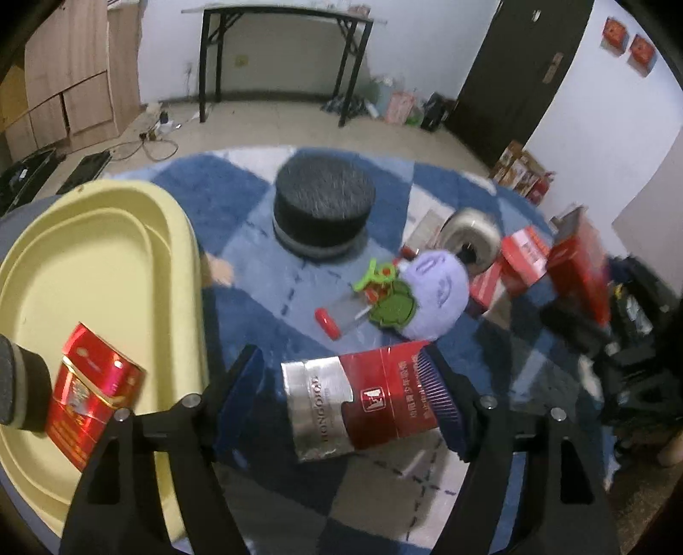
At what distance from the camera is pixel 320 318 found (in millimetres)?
164

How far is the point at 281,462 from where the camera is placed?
0.396ft

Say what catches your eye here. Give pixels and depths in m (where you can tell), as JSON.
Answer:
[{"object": "round metal tin", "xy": [470, 231], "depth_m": 0.158}, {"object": "black foam puck", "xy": [17, 393]}, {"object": "bigger black puck", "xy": [322, 209], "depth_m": 0.149}, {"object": "purple plush toy", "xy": [431, 295], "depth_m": 0.155}, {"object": "red-and-silver cigarette pack", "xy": [363, 401], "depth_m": 0.122}, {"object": "yellow basin", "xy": [107, 256]}]

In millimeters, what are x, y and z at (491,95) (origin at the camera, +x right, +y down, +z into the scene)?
(1080, -1298, 1268)

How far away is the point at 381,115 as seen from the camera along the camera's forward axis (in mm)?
1533

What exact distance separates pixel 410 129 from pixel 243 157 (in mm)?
1764

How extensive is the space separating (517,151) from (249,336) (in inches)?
54.22

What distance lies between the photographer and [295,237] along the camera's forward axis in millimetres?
166

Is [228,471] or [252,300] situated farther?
[252,300]

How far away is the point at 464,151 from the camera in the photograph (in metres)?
1.644

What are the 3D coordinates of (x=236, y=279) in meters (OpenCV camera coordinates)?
(-0.067, 0.000, 0.165)

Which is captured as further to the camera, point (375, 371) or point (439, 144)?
point (439, 144)

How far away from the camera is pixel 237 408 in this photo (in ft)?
0.259

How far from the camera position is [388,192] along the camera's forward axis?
9.54 inches

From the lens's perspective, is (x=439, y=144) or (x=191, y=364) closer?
(x=191, y=364)

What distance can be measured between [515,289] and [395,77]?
1.915 metres

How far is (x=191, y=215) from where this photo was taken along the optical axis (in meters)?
0.181

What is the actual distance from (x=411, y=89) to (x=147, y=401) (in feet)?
7.063
